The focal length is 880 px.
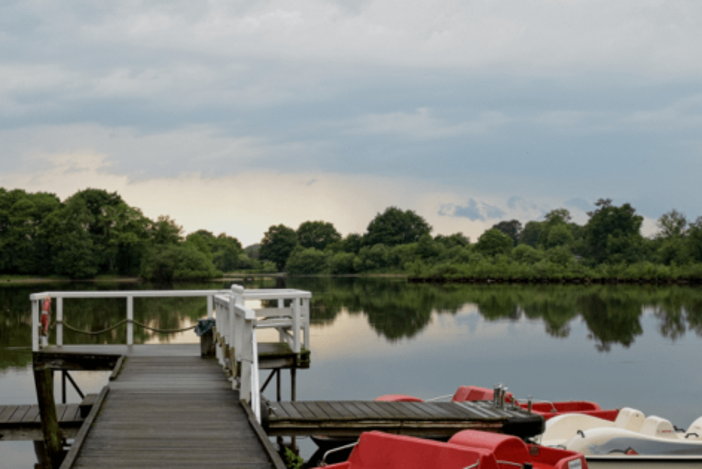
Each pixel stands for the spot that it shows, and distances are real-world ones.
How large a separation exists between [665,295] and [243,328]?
65.4 meters

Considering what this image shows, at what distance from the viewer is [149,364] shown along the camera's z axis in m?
14.2

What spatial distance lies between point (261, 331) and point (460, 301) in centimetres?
4395

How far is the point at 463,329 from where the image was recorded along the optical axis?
132 feet

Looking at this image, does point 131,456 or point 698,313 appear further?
point 698,313

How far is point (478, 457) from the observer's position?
9.83 m

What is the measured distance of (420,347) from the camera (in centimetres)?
3284

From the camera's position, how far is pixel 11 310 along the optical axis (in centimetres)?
4605

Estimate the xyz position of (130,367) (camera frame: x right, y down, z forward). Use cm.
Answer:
(-358, 216, 1378)

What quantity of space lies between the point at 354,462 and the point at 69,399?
10.6 m

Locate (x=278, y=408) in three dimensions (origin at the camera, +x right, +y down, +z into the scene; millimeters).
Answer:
(-1032, 2477, 12326)

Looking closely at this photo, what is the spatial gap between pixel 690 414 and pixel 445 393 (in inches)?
212

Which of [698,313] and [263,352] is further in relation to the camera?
[698,313]

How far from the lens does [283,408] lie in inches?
490

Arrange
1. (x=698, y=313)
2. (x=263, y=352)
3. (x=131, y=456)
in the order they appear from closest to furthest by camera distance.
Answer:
(x=131, y=456) → (x=263, y=352) → (x=698, y=313)

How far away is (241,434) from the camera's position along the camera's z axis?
9.17 meters

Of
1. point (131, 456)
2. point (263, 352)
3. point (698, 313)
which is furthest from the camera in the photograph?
point (698, 313)

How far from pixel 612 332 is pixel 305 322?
26507mm

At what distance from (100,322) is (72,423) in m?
31.3

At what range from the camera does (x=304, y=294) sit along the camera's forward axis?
47.2 feet

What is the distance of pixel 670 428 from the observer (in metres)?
14.2

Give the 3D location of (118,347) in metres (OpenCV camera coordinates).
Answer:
(-4.33, 2.12, 15.81)
